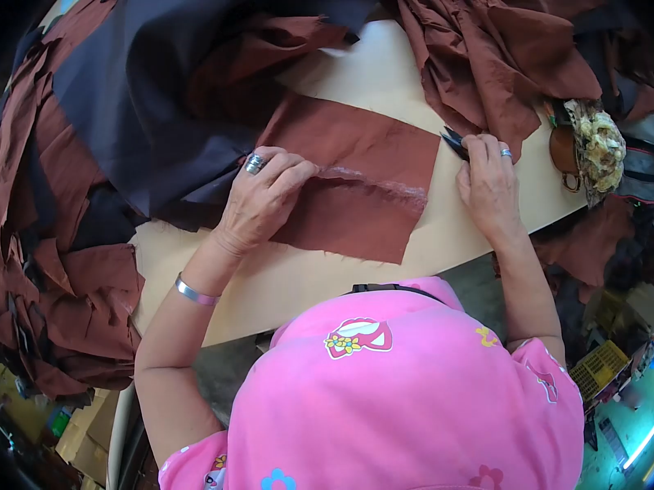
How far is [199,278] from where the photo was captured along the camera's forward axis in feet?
0.75

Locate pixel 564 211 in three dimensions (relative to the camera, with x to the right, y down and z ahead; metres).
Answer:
(0.404, -0.064, 0.278)

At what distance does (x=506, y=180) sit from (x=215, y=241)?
0.30 metres

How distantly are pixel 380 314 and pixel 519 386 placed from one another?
0.15 meters

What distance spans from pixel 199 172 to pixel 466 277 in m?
1.30

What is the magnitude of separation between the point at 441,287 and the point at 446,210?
0.11 metres

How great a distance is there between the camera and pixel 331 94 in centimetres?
23.2

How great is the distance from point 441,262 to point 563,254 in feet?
1.33

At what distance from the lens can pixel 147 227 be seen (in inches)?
11.08

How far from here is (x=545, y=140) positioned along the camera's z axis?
0.24 metres

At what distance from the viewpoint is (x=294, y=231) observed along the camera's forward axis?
28.3 cm

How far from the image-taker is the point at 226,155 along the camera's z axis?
9.02 inches

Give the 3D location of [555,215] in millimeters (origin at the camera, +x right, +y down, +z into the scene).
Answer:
(374, -55, 282)

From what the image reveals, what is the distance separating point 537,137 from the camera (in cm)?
23.6

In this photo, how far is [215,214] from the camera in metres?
0.25

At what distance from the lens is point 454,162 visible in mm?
257

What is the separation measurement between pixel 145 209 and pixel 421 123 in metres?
0.31

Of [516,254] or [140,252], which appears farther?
[140,252]

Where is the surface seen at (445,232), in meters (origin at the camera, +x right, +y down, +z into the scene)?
(0.149, -0.017, 0.290)
